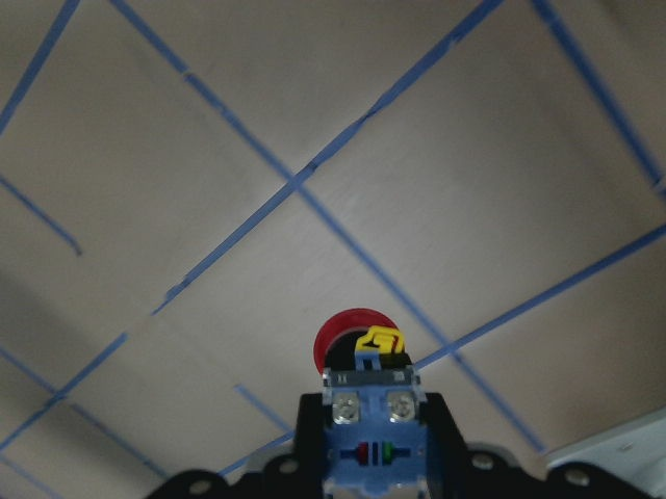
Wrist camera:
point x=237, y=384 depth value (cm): 60.6
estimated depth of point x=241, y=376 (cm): 59.8
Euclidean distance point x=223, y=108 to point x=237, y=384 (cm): 34.3
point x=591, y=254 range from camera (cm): 43.9
